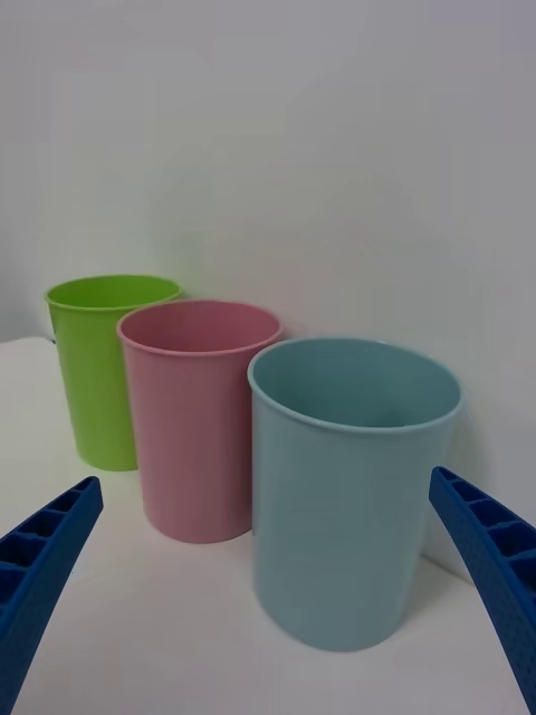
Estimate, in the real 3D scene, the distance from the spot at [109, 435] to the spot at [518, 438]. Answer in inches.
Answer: 17.6 inches
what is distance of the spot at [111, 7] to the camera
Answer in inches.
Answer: 20.9 inches
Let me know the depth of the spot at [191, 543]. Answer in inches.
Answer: 18.3 inches
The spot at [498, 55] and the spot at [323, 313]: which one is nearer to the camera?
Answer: the spot at [498, 55]
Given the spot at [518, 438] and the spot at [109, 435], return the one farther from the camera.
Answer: the spot at [109, 435]
